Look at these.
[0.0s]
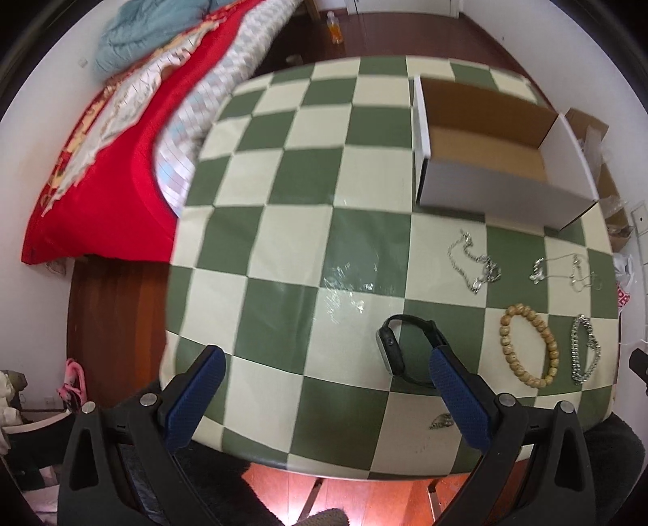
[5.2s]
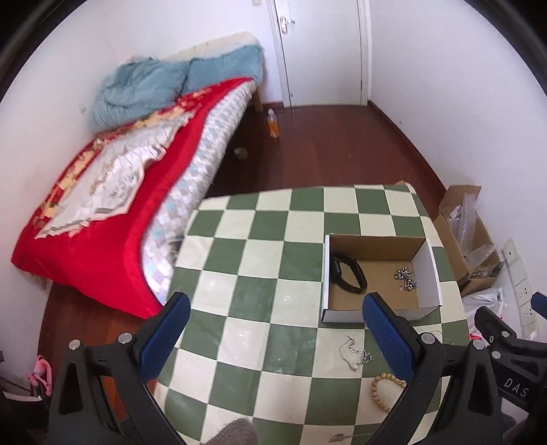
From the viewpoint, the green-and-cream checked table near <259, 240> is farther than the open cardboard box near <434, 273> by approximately 17 centimetres.
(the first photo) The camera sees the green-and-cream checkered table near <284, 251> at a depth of 23 centimetres.
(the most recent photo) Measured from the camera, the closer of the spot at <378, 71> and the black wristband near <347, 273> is the black wristband near <347, 273>.
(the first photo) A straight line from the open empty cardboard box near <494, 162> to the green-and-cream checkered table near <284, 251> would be 25 centimetres long.
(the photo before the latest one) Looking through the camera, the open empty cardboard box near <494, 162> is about 20 centimetres away.
